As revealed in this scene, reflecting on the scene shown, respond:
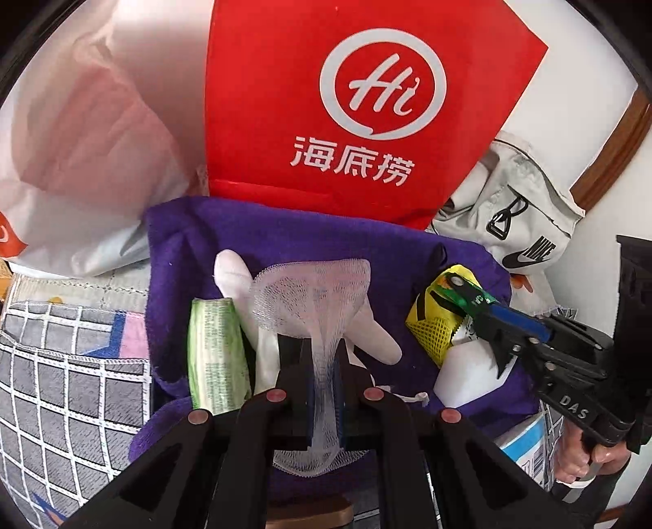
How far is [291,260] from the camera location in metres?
0.213

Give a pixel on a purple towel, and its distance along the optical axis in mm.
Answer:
[285,236], 207 mm

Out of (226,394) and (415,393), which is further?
(415,393)

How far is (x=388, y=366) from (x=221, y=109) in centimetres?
23.0

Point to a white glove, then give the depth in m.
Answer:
(234, 272), 0.157 m

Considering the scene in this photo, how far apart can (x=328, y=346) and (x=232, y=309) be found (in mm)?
56

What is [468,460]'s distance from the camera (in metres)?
0.046

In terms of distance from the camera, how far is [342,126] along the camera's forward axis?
5.78 inches

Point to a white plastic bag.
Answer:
(82, 142)

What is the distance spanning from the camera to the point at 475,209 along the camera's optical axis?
0.817ft

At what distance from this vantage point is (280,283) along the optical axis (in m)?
0.133

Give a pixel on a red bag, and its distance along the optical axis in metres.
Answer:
(346, 101), 0.130 metres

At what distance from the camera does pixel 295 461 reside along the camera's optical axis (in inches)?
3.82

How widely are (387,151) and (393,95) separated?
0.048 metres

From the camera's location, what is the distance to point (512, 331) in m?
0.131

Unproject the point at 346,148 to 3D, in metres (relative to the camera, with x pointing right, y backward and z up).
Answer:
(0.018, -0.163, 0.098)

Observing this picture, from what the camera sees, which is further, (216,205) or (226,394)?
(216,205)

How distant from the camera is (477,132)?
0.146 metres

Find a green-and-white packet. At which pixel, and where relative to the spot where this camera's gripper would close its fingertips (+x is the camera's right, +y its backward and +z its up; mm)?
(215, 354), offset (-53, 17, -1)

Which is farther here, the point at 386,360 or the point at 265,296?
the point at 386,360

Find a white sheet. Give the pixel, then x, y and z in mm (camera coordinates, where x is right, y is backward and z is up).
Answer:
[468,366], at (111, -160, -64)

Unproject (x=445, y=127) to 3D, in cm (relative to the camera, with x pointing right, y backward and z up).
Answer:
(9.3, -14.5, 11.7)

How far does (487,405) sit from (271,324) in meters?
0.220
